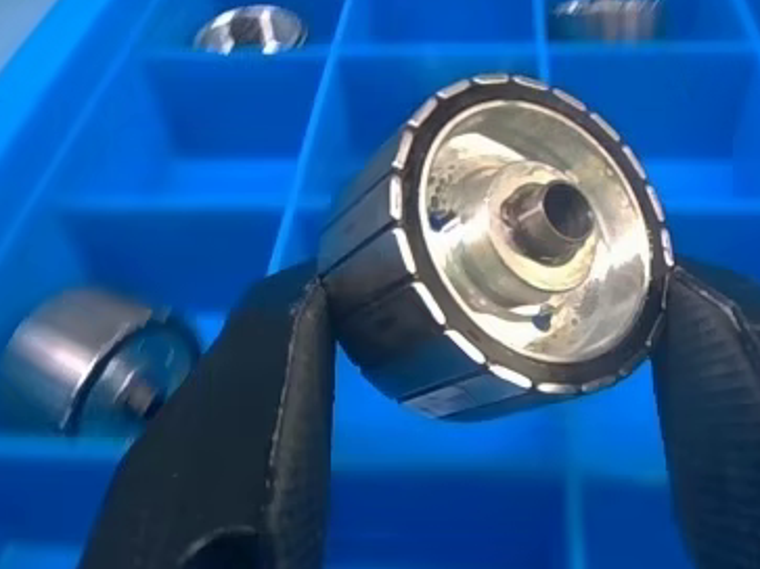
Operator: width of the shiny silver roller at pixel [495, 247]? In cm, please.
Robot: 4.3
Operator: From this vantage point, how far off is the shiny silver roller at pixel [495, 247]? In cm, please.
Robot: 9.2
